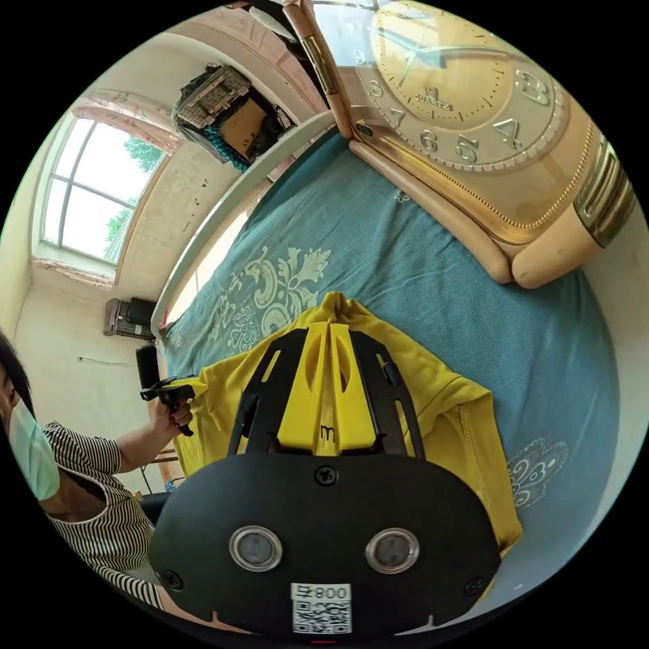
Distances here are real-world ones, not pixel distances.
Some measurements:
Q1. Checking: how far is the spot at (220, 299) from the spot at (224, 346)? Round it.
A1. 12 centimetres

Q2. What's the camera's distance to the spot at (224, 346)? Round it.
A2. 39 centimetres

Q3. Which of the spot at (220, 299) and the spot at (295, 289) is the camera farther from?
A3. the spot at (220, 299)

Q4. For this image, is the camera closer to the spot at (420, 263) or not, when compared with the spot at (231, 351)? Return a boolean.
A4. true

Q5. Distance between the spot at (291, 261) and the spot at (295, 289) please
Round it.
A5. 6 centimetres

